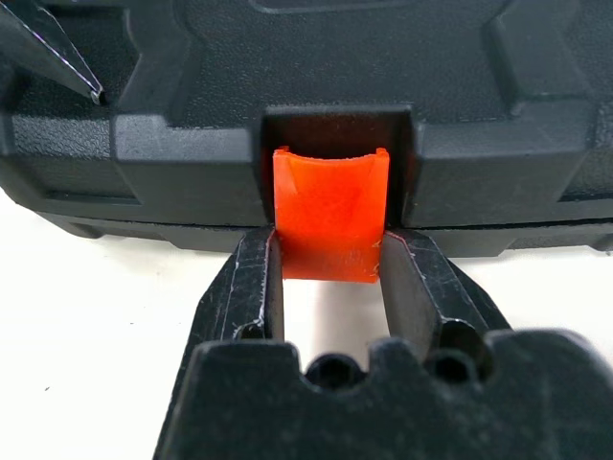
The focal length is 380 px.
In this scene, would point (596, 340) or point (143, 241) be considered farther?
point (143, 241)

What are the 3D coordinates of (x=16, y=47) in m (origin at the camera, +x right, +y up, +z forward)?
(-0.081, 0.052, 0.106)

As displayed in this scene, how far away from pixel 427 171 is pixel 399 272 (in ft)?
0.083

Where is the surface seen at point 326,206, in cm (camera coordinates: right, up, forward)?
(0.7, 0.6, 10.2)

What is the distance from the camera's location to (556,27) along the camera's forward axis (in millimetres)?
97

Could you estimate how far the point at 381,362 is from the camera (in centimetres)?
5.6

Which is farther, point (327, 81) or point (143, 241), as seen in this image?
point (143, 241)

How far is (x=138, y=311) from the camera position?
14.1 cm

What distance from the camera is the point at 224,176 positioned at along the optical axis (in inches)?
3.83

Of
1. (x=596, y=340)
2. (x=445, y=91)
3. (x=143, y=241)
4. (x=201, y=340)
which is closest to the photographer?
(x=201, y=340)

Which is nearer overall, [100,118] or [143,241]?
[100,118]

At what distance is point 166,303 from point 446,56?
0.403 feet

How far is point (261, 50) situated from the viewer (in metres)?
0.106

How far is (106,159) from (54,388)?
85 millimetres

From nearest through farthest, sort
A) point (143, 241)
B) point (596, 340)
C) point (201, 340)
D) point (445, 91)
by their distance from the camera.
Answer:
point (201, 340), point (445, 91), point (596, 340), point (143, 241)

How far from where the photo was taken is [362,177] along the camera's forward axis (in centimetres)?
9.8

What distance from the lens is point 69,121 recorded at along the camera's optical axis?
103mm

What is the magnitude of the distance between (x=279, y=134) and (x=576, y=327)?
114 millimetres

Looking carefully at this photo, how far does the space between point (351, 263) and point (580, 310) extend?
83 mm

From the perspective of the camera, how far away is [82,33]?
0.394 feet

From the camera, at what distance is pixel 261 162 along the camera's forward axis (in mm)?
94

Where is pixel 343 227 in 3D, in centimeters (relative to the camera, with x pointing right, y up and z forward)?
(1.1, 0.0, 10.3)
